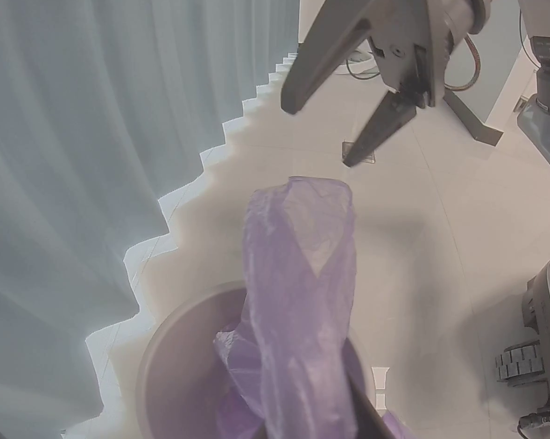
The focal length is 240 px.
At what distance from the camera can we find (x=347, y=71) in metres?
1.448

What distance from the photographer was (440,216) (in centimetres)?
62.7

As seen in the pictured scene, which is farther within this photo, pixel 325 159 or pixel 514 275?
pixel 325 159

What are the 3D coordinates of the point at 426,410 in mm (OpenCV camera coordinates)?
(292, 384, 333)

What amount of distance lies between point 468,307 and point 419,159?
0.597m

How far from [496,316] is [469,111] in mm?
1181

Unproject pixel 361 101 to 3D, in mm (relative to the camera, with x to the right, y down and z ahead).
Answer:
(436, -639, 1171)

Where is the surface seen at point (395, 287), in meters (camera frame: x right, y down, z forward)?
(0.284, 0.161, 0.513)

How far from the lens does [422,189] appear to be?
708 mm

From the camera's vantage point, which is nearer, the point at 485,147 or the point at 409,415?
the point at 409,415

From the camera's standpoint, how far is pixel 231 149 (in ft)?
2.907

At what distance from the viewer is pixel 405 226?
2.019 ft

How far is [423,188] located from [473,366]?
22.16 inches

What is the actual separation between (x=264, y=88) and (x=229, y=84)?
56.5 cm

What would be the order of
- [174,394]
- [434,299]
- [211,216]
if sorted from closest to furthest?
[174,394]
[434,299]
[211,216]

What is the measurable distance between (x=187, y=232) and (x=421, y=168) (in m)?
0.821

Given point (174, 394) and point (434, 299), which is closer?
point (174, 394)

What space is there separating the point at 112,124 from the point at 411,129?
111.6 cm

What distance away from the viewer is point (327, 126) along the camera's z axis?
3.167 ft

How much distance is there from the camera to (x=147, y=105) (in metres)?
0.498

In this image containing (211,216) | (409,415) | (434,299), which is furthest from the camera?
(211,216)

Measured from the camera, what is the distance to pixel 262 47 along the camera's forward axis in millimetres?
1030

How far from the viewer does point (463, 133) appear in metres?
1.010
